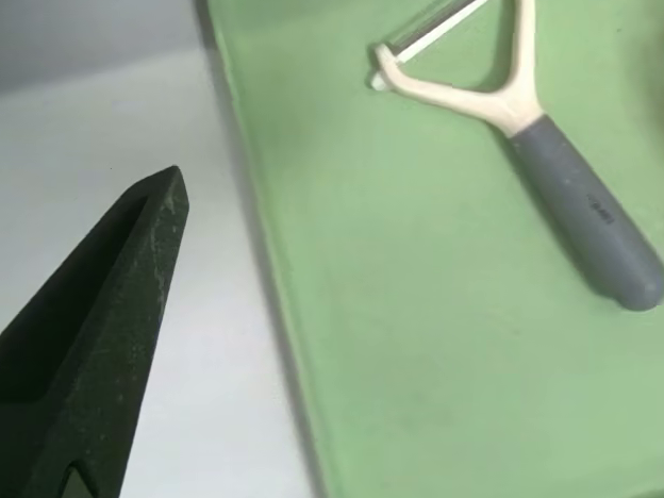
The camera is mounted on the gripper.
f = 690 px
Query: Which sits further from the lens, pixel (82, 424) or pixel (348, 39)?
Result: pixel (348, 39)
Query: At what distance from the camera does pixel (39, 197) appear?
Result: ~271 mm
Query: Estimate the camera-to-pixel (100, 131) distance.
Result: ~269 mm
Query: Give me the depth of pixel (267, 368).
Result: ~275 mm
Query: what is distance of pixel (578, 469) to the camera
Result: ~276 mm
